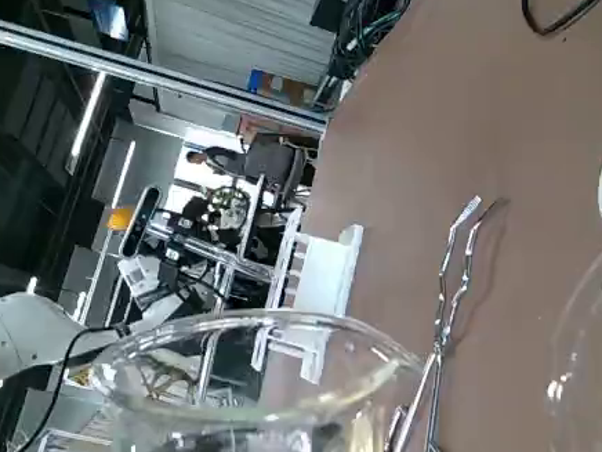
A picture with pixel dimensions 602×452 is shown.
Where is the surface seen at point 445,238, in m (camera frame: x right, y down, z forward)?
(0.127, 0.011, 0.469)

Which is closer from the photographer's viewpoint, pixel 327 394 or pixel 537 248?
pixel 327 394

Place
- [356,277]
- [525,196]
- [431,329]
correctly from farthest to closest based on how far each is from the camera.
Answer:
[356,277] → [431,329] → [525,196]

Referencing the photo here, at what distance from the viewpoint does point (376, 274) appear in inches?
25.10

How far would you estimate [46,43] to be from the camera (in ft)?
3.96

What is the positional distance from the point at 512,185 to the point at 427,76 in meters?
0.30

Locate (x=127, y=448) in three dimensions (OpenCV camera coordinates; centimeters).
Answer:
(-3.3, 4.3, 10.2)

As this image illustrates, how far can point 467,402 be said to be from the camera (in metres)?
0.36

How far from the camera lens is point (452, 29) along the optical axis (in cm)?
60.6

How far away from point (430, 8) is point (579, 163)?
0.47 m

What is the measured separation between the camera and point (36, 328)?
622mm

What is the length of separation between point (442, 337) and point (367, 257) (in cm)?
27.9

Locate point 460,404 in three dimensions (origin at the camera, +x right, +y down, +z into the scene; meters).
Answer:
(0.111, 0.124, 0.370)

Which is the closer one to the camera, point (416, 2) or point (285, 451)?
point (285, 451)

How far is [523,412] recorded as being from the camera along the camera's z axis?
0.30 metres

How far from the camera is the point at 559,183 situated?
32.8 cm

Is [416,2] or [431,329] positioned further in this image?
[416,2]

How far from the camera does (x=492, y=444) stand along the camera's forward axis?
32.3cm

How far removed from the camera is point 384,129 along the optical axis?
0.77m

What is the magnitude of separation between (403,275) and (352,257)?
0.20 m

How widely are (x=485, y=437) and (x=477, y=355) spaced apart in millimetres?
55

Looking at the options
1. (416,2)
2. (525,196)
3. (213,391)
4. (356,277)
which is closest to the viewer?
(213,391)

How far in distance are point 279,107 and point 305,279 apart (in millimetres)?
663
